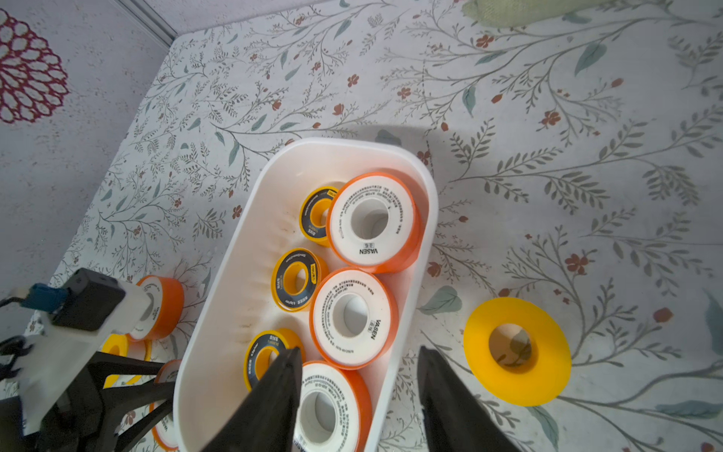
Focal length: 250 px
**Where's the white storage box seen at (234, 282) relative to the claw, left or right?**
left

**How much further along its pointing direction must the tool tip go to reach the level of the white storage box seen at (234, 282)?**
122 mm

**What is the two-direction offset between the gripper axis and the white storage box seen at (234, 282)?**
116 mm to the left; 64 mm down

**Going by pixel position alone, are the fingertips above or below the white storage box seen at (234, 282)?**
below

